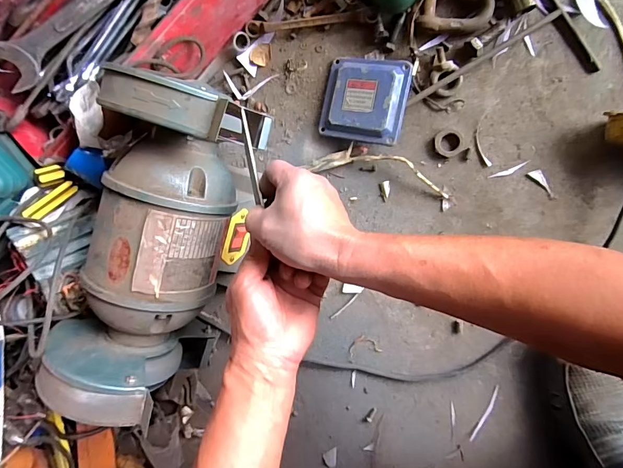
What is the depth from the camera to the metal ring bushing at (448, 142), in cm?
50.2
